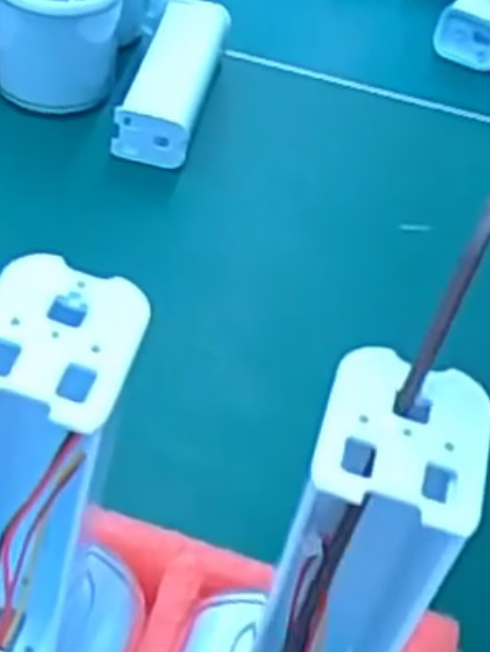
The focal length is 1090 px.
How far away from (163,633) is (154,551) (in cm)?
2.4

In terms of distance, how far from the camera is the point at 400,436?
0.174m

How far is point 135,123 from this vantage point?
46.7 centimetres

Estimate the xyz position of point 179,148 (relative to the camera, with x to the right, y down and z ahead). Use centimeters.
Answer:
(-2.9, -7.7, 47.2)

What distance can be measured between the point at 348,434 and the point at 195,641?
11.0cm

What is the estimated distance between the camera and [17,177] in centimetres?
47.5

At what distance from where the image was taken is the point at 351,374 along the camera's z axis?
0.595 feet

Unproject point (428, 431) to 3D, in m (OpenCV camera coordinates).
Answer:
(0.029, 0.017, 0.175)

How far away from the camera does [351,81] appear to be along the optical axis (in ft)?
1.849

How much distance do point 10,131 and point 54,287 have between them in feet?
1.074

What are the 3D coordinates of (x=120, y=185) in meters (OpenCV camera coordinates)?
(-0.056, -0.063, 0.483)

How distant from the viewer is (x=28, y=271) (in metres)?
0.180

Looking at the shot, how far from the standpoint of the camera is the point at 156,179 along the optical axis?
482 millimetres

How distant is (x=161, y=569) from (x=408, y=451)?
137mm

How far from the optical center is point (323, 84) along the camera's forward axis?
0.552 metres

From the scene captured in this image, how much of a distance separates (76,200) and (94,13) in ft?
0.267

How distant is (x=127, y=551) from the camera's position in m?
0.292
